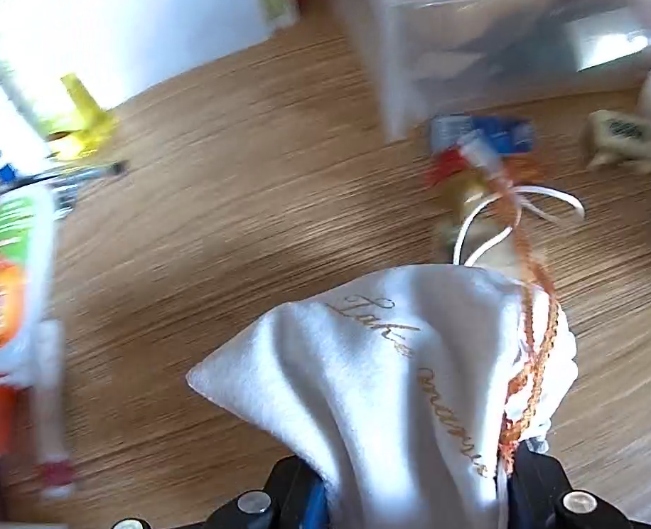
What's the camera's distance to the spot at pixel <183, 435> (m)? Leave out the unit.
0.156
What is the depth value of the white pouch @ <397, 389> (m)? Leave out the unit. (Use "null" if it's out of view.)
0.088
Distance of the spot at pixel <423, 241> from the lens (m)? Leave out the unit.
0.171
